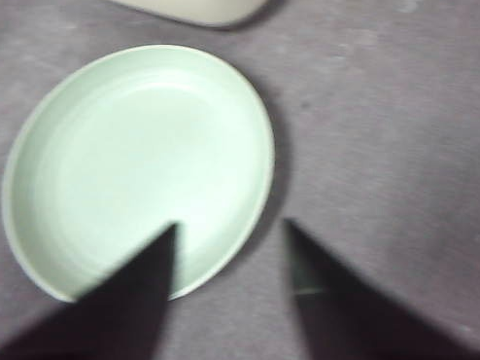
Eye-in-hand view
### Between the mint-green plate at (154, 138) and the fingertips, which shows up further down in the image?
The fingertips.

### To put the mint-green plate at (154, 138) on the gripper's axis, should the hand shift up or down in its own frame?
Down.

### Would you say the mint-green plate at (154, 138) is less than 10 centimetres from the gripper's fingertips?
No.

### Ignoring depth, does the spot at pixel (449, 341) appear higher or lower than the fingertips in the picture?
Lower.

